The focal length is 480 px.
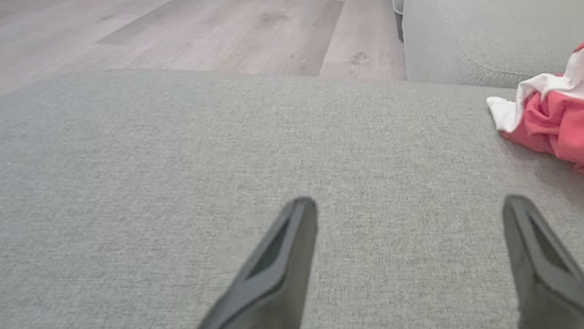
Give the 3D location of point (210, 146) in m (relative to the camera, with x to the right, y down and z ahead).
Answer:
(-0.049, -0.011, 0.318)

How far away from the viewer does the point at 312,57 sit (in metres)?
1.623

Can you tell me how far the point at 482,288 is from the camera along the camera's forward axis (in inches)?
7.81

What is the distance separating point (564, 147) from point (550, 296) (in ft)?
0.671

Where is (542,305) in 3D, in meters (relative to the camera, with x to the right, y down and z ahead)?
(0.042, 0.024, 0.073)

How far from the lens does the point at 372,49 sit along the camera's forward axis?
171.3 centimetres

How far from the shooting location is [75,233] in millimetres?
253

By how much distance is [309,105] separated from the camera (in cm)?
37.7

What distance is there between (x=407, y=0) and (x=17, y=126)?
128.6 centimetres

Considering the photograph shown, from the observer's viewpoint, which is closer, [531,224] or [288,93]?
[531,224]

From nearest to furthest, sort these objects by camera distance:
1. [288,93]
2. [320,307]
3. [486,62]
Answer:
[320,307], [288,93], [486,62]

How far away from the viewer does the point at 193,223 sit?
0.827ft

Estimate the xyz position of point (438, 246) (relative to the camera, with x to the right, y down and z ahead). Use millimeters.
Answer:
(70, 40, 222)

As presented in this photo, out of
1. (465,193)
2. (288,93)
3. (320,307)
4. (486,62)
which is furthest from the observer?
(486,62)

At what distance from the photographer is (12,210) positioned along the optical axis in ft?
0.907

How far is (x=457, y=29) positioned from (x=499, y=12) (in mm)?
89

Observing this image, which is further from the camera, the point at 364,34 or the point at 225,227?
the point at 364,34

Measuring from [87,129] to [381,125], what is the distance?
0.196m

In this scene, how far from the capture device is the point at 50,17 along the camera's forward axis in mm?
1944

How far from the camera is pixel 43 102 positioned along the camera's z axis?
0.408 metres

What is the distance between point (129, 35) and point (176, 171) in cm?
161.0

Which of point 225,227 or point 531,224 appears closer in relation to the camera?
point 531,224

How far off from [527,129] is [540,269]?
9.01 inches
